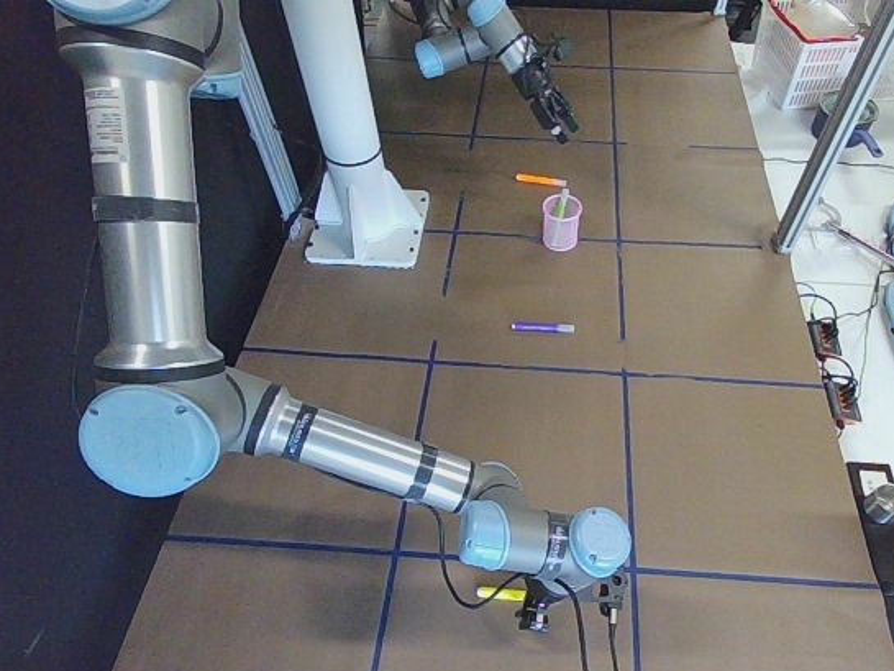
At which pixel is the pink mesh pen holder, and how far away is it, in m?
(560, 223), 1.411 m
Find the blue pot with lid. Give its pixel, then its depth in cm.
(822, 112), 186.3 cm
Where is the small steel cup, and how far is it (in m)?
(883, 506), 1.081 m
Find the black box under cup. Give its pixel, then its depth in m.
(893, 548), 1.068 m
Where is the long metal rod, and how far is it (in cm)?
(855, 240), 159.7 cm
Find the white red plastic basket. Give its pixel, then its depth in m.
(807, 51), 1.794 m
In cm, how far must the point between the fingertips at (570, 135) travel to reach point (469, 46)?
28.6
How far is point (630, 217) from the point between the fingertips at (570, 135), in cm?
29.5
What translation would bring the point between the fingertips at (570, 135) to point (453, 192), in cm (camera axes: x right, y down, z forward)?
-27.7, 4.1, 26.2
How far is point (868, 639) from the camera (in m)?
0.946
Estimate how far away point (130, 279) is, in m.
0.560
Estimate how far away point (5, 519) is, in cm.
79.9
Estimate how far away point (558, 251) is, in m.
1.444
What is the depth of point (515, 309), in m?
1.348
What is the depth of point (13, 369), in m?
0.786
